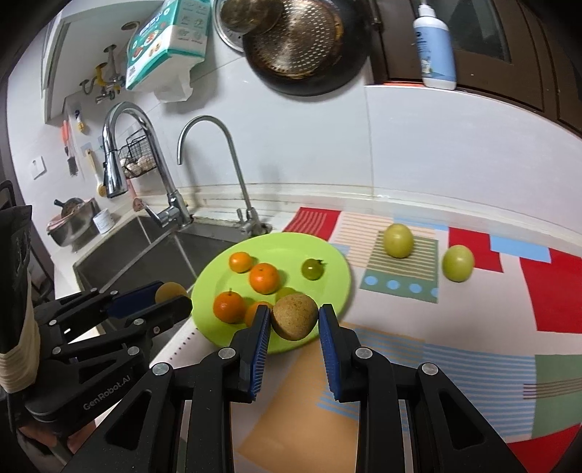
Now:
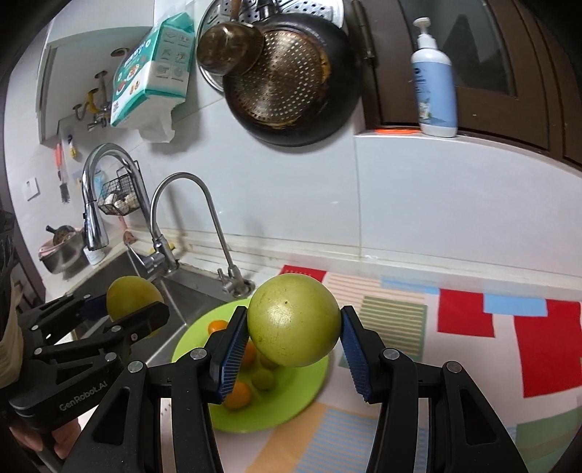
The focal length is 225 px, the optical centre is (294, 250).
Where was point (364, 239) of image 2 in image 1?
[376, 179]
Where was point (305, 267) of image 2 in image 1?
[321, 208]
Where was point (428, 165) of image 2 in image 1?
[432, 112]
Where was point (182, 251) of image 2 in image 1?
[195, 208]
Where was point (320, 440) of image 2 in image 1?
hidden
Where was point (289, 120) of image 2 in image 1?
[307, 71]
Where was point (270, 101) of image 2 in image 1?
[289, 55]
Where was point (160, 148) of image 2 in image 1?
[176, 109]
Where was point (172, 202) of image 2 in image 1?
[186, 160]
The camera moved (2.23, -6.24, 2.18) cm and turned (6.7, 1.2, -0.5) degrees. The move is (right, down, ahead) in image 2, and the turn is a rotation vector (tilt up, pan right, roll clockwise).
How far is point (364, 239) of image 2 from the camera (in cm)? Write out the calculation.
Same point in image 1: (376, 179)
Lens distortion: too large to triangulate
Depth ≈ 36.1 cm
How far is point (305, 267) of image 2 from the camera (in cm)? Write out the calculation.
Same point in image 1: (321, 208)
Lens distortion: small
Without the rotation = (321, 208) rotated by (-6.7, -1.2, 0.5) degrees = (316, 235)
Disparity in y = 235 - 267 = -32 px
Pixels from centre = 235 - 250 = -15 px
Depth = (focal length * move down - pixels from centre * move ahead) / disparity = (225 * (-6.24) - (-15) * 2.18) / (-32) = (-1404 - (-32.7)) / (-32) = -1371.3 / (-32) = 42.9 cm
